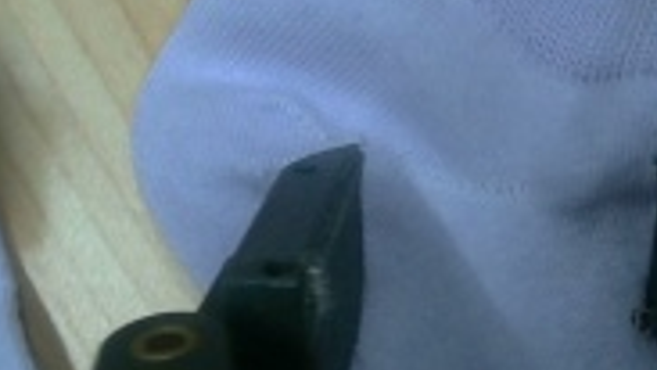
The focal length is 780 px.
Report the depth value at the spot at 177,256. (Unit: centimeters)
10.7 cm
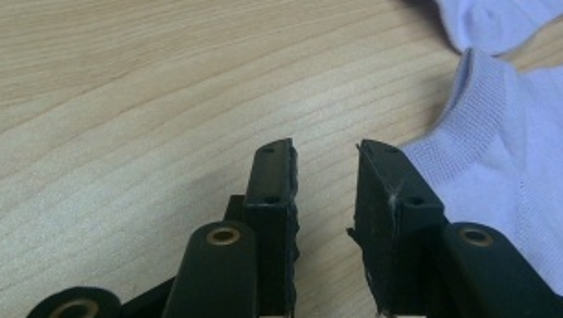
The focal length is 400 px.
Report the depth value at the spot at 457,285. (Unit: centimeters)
6.4 cm
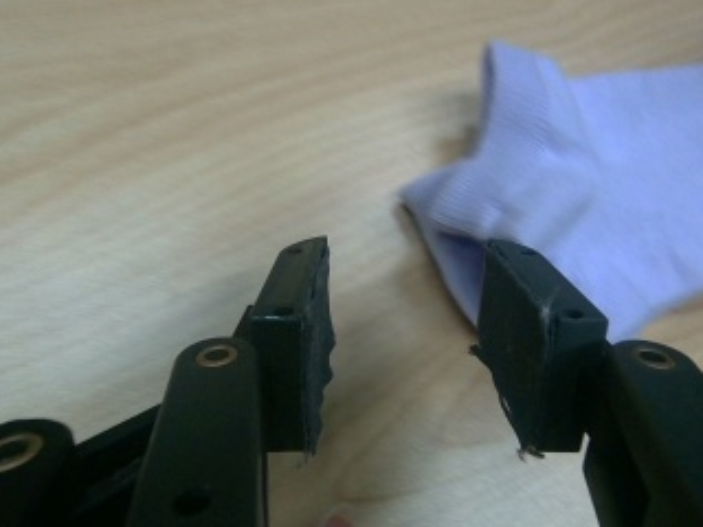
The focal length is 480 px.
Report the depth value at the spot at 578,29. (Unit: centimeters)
19.8 cm
